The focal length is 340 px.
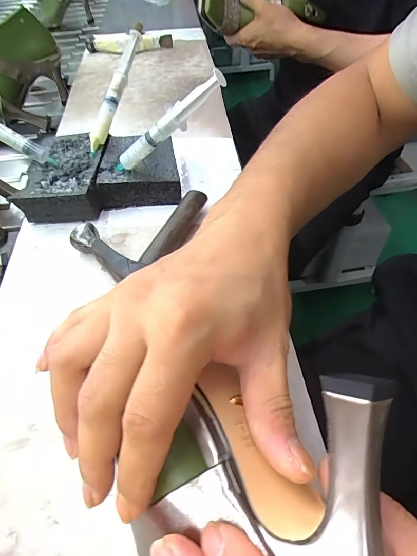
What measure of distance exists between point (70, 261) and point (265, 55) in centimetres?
51.5

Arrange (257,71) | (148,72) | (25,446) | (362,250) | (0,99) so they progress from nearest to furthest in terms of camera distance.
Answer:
(25,446)
(0,99)
(148,72)
(362,250)
(257,71)

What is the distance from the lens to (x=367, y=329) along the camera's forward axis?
0.36 meters

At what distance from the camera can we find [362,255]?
3.473ft

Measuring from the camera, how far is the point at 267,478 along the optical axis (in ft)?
0.49

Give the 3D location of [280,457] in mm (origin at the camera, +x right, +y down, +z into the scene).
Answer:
(30, 75, 143)

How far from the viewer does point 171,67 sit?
0.62 m

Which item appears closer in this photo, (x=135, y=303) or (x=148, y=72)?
(x=135, y=303)

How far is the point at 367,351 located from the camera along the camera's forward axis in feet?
1.13

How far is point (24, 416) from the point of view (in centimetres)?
24.0

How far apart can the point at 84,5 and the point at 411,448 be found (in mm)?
1396

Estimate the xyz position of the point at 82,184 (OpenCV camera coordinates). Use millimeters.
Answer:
(-131, -98, 354)

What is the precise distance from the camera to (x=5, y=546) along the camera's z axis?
0.639 feet

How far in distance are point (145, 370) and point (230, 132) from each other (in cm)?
40.7

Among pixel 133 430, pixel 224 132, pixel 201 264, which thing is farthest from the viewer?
pixel 224 132

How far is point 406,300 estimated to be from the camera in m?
0.38

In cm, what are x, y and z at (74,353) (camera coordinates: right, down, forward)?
(-6.6, 3.7, 16.7)

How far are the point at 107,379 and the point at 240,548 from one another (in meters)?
0.08

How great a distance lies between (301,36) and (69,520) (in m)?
0.68

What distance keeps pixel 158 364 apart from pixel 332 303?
1.06 meters

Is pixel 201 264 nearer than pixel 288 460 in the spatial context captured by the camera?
No

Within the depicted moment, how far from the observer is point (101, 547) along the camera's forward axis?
0.20 metres

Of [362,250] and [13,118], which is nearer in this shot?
[13,118]
